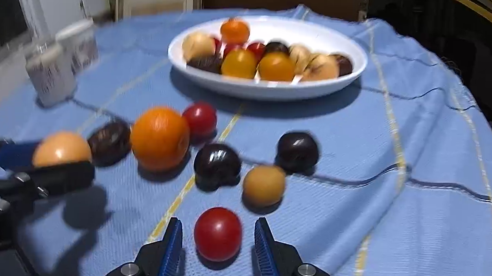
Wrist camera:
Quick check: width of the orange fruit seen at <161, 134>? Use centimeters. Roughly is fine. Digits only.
4
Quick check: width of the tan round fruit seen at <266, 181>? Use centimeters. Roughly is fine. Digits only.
3
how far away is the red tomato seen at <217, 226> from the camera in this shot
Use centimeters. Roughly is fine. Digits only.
12
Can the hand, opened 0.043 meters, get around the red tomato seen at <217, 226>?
Yes.
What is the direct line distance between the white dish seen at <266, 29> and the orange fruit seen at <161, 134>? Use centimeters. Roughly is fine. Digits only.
31
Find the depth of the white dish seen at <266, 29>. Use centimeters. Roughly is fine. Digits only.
35
